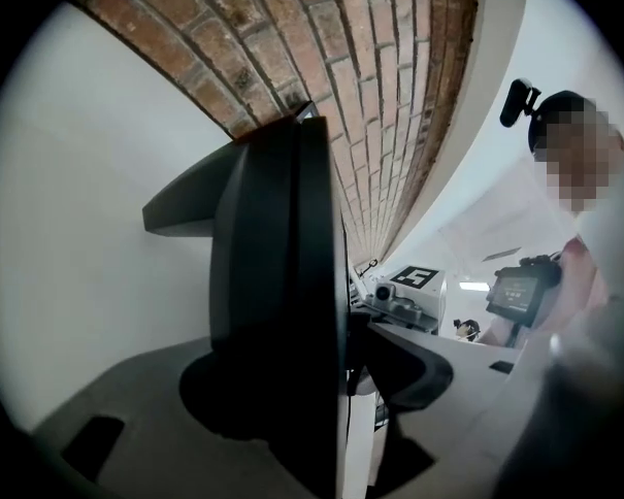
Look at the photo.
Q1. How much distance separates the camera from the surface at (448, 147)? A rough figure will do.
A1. 18 in

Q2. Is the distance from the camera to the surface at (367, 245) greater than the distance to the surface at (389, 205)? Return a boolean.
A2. true

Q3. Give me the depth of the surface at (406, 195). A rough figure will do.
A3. 35 in

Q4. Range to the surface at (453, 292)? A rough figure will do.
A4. 112 in

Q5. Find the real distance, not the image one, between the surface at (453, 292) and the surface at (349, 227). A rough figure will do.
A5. 151 in

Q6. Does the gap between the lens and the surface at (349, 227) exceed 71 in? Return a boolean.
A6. false

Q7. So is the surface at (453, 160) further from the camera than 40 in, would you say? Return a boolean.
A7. false

